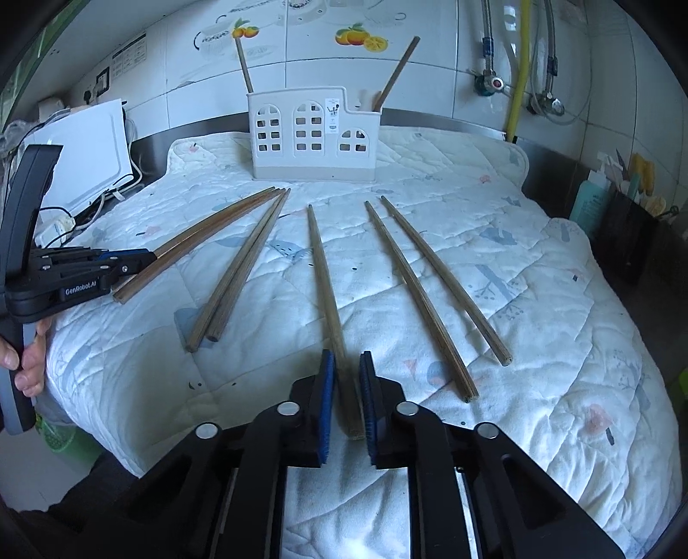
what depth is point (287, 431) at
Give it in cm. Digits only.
7

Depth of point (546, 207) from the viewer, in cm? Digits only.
40

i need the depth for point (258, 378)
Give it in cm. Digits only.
12

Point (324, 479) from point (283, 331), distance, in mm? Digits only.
83

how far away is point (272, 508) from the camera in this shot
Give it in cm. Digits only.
4

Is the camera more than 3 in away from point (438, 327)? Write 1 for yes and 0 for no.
1

